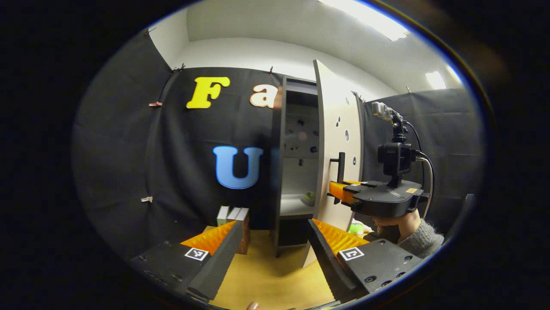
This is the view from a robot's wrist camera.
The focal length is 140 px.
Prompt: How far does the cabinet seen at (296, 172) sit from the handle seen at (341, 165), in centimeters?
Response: 60.3 centimeters

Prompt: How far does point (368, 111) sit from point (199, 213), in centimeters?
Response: 196.1 centimeters

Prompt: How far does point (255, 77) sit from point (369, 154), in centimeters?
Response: 136.9 centimeters

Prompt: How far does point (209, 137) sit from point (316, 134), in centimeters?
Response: 71.3 centimeters

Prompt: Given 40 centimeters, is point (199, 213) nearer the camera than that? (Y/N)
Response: N

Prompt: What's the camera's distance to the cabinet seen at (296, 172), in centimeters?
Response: 82.5 centimeters

